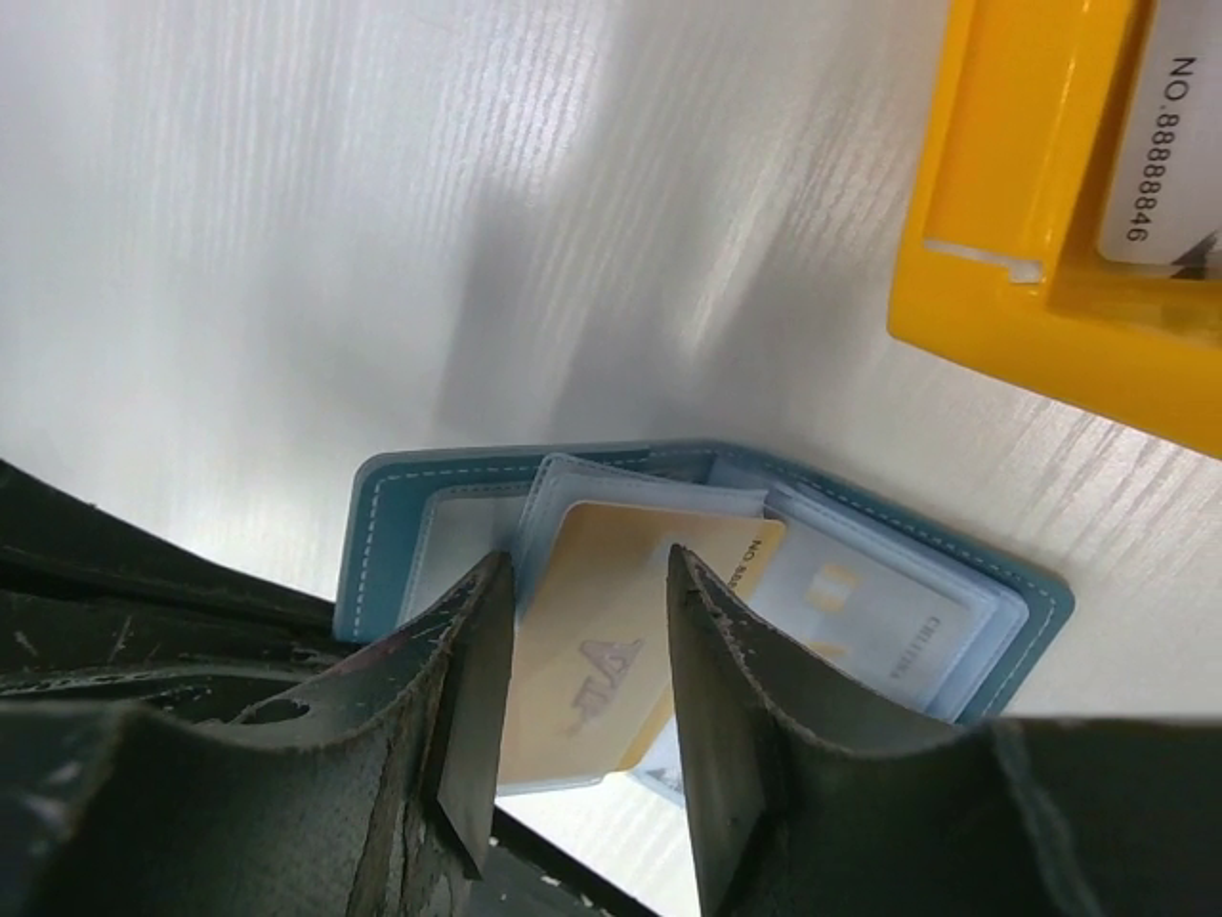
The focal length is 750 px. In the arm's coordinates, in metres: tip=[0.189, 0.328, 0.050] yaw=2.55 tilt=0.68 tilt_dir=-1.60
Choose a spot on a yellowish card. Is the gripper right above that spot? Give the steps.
Yellowish card: at (587, 707)
Going straight down, the gripper lands at: (592, 566)
Error right in the image ~ -0.005 m
Error up in the image ~ -0.041 m
Image right, in the arm's axes = (cos(yaw), sin(yaw)) = (cos(2.55), sin(2.55)) = (-0.830, 0.558)
Image up, in the arm's axes = (-sin(yaw), cos(yaw)) = (-0.558, -0.830)
Move = error right * image right + error up * image up = -0.005 * (-0.830, 0.558) + (-0.041) * (-0.558, -0.830) = (0.027, 0.031) m
Goal = tip + move = (0.189, 0.328) + (0.027, 0.031) = (0.216, 0.359) m
Distance to move = sqrt(0.027**2 + 0.031**2) = 0.041 m
Lined up (within 0.02 m)? 0.041 >= 0.02, so no
